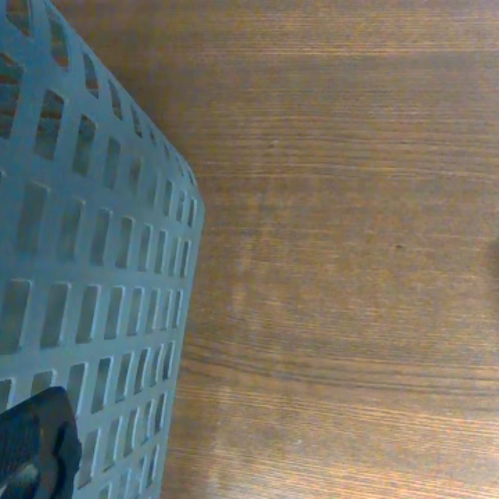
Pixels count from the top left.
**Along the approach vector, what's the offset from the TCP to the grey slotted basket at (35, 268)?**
About 8.0 centimeters, forward only.

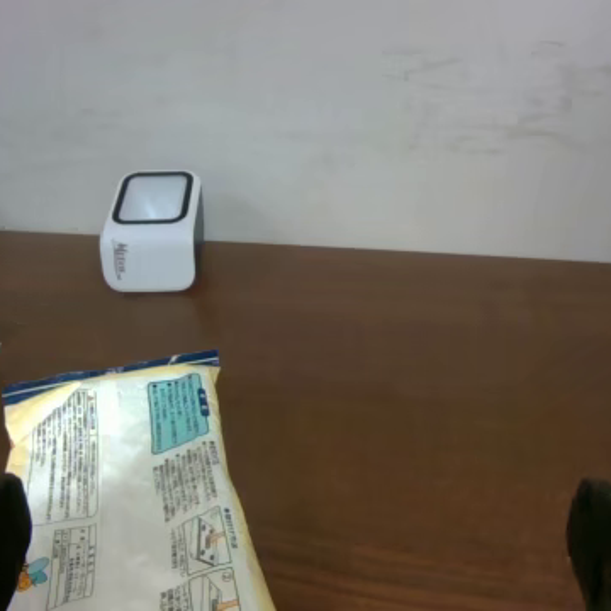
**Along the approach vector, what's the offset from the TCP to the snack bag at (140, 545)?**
About 11.2 centimeters, forward only.

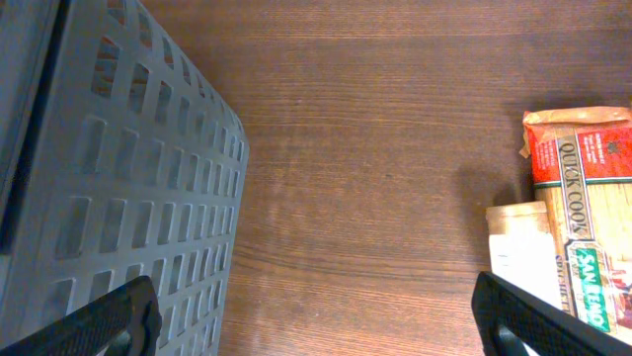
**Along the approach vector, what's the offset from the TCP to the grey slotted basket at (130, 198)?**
About 8.0 centimeters, forward only.

